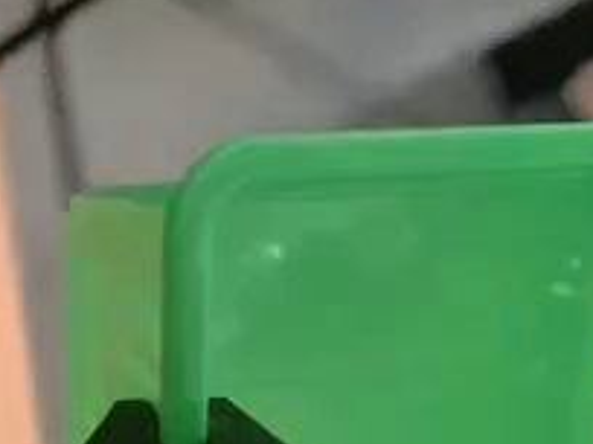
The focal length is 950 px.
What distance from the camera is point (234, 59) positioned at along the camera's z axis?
8.671ft

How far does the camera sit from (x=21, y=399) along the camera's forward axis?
1.025 feet

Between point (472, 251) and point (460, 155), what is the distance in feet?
0.244

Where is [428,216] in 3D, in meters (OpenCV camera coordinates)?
(0.021, -0.001, 0.172)

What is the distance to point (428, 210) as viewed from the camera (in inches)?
6.75

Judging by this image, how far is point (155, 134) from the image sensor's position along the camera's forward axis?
87.21 inches

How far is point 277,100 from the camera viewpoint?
110.12 inches

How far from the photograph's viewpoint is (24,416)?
12.23 inches

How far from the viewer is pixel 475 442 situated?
182 millimetres

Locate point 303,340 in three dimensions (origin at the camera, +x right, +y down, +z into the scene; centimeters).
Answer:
(0.1, 2.0, 15.9)

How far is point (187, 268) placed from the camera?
0.090m

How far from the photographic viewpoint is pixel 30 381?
1.051 ft

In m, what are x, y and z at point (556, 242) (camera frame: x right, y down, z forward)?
(0.046, 0.004, 0.187)
